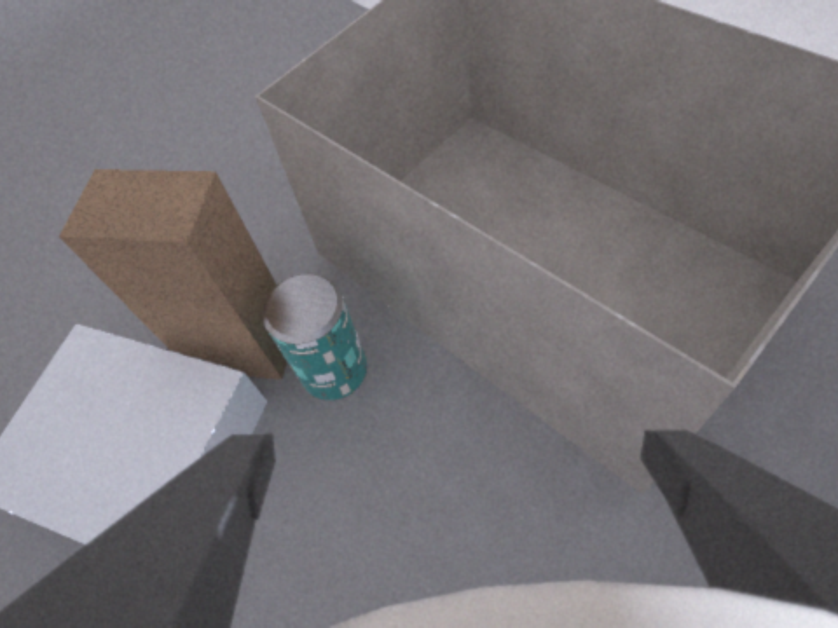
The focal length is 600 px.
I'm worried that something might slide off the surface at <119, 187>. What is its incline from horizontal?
0°.

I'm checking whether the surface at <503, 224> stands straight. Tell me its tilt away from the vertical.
90°.

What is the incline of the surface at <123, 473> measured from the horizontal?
0°.

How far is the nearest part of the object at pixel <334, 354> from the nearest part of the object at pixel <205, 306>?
1.6 cm.

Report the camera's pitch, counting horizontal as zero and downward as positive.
59°.

